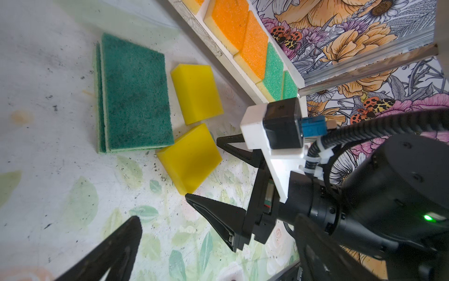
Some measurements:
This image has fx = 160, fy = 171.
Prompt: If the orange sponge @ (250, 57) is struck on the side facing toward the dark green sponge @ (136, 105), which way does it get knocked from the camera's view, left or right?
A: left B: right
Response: B: right

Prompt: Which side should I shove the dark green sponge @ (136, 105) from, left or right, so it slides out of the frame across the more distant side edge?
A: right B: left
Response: B: left

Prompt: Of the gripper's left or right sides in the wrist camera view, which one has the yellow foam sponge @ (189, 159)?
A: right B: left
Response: B: left

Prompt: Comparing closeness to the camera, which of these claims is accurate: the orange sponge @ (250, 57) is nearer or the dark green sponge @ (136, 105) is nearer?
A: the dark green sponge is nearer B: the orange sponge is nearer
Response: A: the dark green sponge is nearer

